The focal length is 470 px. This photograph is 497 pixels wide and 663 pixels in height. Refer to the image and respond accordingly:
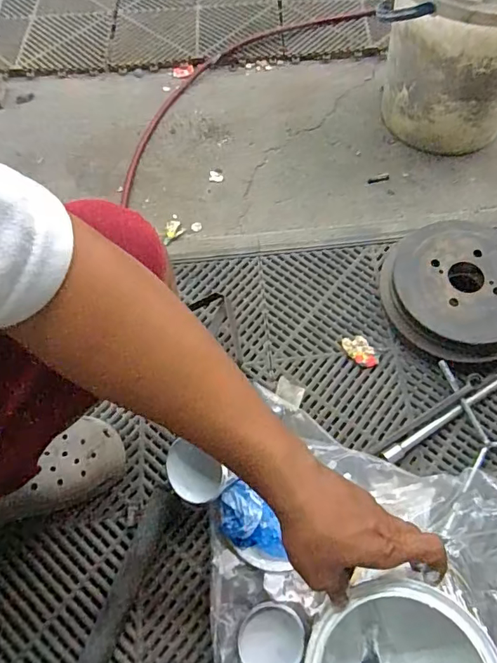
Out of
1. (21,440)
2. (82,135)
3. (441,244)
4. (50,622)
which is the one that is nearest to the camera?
(21,440)

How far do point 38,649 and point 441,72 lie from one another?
101.3 centimetres

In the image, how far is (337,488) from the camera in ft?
1.22

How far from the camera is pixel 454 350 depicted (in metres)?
0.69

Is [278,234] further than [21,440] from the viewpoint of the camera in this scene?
Yes

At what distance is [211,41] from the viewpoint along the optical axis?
1056 mm

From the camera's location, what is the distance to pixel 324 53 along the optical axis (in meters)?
1.04

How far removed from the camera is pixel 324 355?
73.8 centimetres

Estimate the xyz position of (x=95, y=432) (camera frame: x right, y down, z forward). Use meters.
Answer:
(-0.209, 0.137, 0.682)

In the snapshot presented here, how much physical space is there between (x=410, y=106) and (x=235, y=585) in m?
0.83

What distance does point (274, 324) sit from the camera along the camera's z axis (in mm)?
768

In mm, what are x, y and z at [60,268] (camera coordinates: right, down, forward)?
(-101, -35, 264)

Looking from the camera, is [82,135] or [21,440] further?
[82,135]

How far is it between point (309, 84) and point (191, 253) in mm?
513

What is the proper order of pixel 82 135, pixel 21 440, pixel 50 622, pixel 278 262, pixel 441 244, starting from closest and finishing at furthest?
1. pixel 21 440
2. pixel 50 622
3. pixel 441 244
4. pixel 278 262
5. pixel 82 135

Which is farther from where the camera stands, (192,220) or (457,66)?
(192,220)

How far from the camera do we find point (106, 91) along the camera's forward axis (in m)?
1.06

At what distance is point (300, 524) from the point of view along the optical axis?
0.35 metres

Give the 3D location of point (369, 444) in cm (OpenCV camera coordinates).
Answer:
(17.6, 16.1, 67.9)

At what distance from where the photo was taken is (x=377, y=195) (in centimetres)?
87.6

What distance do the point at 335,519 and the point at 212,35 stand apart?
3.607 ft

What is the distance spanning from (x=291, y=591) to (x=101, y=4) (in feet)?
4.28

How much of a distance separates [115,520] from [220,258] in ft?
1.42
